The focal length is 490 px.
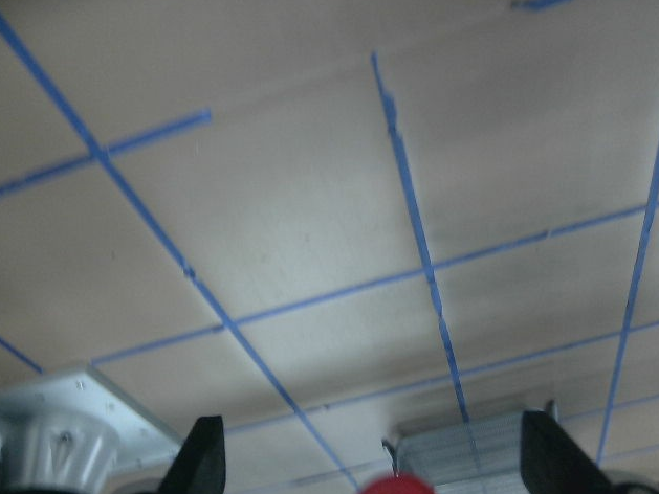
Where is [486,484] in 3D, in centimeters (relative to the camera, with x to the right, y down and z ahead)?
(30.0, 45.3, 92.3)

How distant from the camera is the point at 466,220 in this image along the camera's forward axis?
19.46 inches

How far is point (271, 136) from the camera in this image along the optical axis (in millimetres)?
407

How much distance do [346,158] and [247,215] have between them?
110 millimetres

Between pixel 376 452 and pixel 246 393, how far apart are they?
30.8cm

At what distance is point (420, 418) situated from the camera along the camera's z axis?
786mm

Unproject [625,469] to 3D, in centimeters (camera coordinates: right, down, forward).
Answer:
(64.2, 48.3, 104.3)

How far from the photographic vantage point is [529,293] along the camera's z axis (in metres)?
0.59

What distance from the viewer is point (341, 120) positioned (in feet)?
1.32

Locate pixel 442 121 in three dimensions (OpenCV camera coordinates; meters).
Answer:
(0.096, -0.106, 0.412)

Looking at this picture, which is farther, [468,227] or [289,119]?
[468,227]

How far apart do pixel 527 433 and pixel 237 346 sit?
1.653ft

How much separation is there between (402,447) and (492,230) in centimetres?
46.9

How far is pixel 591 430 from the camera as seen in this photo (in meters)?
0.88

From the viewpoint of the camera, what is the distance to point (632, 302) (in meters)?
0.62

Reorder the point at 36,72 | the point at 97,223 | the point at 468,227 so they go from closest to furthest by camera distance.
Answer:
the point at 36,72, the point at 97,223, the point at 468,227

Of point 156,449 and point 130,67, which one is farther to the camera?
point 156,449

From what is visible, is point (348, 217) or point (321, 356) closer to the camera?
point (348, 217)

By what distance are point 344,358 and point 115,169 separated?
37.5cm

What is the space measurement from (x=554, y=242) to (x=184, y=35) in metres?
0.42

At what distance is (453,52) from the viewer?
0.37 metres

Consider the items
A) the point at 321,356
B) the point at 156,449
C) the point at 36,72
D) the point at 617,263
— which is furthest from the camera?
the point at 156,449

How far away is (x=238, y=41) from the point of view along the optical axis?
0.35 meters
